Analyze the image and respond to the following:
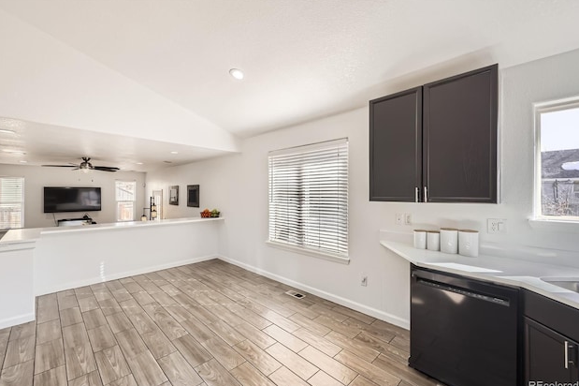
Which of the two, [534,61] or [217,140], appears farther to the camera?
[217,140]

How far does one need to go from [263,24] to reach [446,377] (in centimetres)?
310

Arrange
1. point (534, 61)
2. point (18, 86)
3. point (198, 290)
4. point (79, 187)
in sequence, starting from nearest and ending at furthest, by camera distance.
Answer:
point (534, 61), point (18, 86), point (198, 290), point (79, 187)

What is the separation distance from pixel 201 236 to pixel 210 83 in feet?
10.6

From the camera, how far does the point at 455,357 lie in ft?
5.51

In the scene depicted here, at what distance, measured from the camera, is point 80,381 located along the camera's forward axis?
5.91 feet

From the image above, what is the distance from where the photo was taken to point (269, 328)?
2536 mm

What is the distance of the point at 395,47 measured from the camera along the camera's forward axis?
6.32 ft

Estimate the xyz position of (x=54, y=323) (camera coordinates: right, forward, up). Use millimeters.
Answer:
(-2598, 2620, -1444)

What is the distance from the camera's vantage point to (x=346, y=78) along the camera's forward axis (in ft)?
7.80

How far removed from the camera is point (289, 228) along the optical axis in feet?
12.1

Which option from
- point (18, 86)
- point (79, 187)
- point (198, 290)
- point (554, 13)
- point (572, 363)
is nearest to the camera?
point (572, 363)

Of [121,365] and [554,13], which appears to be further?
[121,365]

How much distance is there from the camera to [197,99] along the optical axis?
3.39 m

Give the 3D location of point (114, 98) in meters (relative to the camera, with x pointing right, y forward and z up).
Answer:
(-2.26, 3.07, 1.21)

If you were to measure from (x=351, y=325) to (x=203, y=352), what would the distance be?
4.97ft

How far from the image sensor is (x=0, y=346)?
2218mm

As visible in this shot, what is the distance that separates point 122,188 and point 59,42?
6.68 m

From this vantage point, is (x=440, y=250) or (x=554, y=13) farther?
(x=440, y=250)

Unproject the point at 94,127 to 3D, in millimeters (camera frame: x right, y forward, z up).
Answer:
(-2396, 2910, 796)

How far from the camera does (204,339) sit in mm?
2341

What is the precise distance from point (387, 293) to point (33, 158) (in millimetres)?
7628

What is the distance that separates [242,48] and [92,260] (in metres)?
3.95
